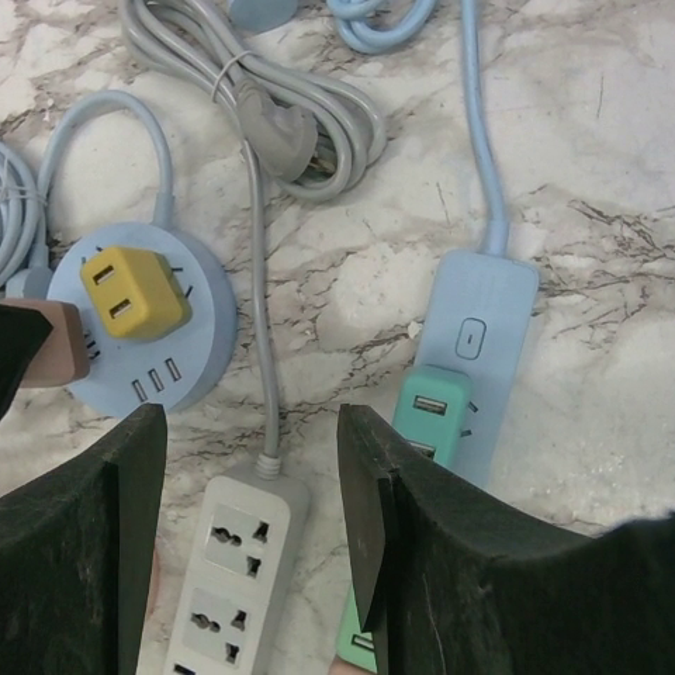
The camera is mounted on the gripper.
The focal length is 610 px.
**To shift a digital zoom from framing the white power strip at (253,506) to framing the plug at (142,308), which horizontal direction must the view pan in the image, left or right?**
Left.

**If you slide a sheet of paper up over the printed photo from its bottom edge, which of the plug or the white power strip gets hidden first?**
The white power strip.

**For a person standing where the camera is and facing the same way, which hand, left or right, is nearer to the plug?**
Left.

